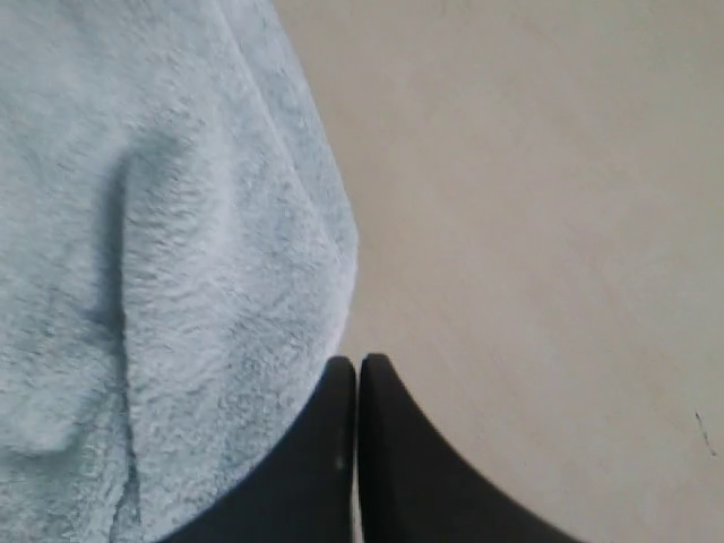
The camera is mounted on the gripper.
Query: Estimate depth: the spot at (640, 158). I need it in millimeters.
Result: About 293 mm
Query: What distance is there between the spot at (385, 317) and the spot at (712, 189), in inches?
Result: About 7.1 in
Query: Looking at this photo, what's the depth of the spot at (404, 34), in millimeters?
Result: About 309 mm
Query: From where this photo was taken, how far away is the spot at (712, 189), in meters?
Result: About 0.289 m
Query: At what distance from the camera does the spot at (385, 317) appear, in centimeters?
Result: About 28.6 cm
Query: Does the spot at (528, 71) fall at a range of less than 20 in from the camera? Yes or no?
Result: Yes
